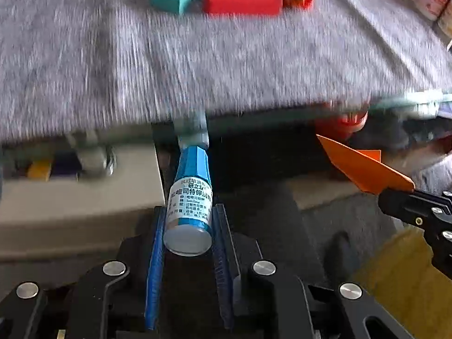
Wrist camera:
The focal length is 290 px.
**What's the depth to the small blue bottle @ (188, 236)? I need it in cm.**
Roughly 10.4 centimeters.

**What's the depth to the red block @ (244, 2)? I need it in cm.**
Roughly 24.8 centimeters.

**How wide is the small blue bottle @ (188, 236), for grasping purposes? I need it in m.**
About 0.018 meters, judging by the image.

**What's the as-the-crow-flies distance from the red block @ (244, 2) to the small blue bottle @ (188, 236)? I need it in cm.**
23.0 centimeters

